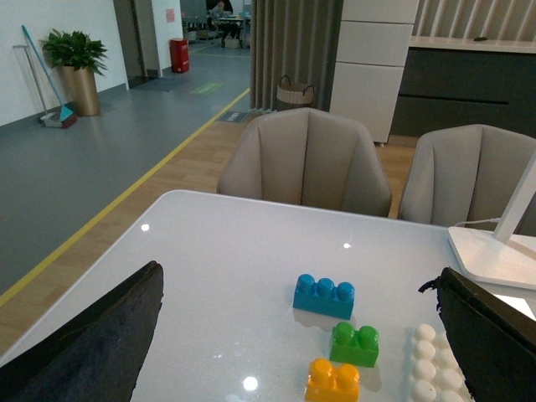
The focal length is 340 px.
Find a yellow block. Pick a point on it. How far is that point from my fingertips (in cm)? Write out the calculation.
Where the fingertips would meet: at (296, 276), depth ≈ 10.2 cm
Yellow block: at (333, 381), depth ≈ 39.3 cm
Forward = object depth - fingertip depth = 39.3 - 10.2 = 29.1 cm
Right of the fingertips ≈ 7.0 cm
Down from the fingertips ≈ 18.7 cm
Total distance = sqrt(forward^2 + right^2 + down^2) = sqrt(29.1^2 + 7.0^2 + 18.7^2) = 35.3 cm
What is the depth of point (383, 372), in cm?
45.9
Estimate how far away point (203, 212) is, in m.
0.818
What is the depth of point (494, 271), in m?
0.641
